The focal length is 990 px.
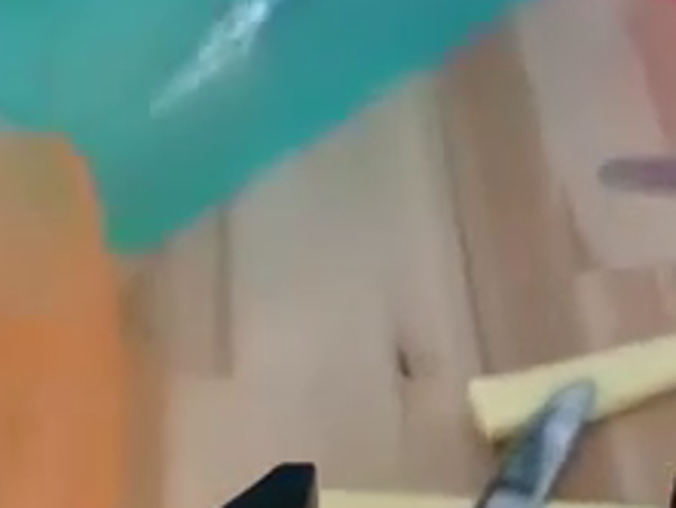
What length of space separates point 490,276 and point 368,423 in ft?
0.22

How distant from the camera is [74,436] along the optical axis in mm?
295

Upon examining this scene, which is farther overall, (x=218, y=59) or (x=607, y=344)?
(x=218, y=59)

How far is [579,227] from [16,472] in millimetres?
193

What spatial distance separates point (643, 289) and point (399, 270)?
79 millimetres

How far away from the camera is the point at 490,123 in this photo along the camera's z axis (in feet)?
1.19

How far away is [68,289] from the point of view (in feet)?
1.01

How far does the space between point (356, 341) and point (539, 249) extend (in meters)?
0.07

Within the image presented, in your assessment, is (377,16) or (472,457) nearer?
(472,457)

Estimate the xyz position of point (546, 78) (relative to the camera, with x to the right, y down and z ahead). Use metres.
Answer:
(0.079, -0.066, 0.375)

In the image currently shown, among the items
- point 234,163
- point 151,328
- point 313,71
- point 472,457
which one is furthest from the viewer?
point 313,71

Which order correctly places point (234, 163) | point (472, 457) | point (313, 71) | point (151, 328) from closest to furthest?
point (472, 457) < point (151, 328) < point (234, 163) < point (313, 71)

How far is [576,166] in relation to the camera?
1.138 ft

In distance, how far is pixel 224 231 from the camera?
0.34 m

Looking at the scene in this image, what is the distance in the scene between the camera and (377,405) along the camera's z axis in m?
0.29

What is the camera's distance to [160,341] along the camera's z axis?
0.31 meters

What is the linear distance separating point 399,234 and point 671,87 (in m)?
0.12

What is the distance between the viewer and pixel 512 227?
1.089ft

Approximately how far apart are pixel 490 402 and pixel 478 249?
64 mm

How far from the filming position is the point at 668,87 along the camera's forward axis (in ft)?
1.21

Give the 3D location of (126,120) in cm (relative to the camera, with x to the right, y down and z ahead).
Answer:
(-7.7, -4.8, 37.4)

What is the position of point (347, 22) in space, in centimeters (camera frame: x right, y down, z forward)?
(0.4, -9.0, 39.9)

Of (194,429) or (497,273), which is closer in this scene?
(194,429)
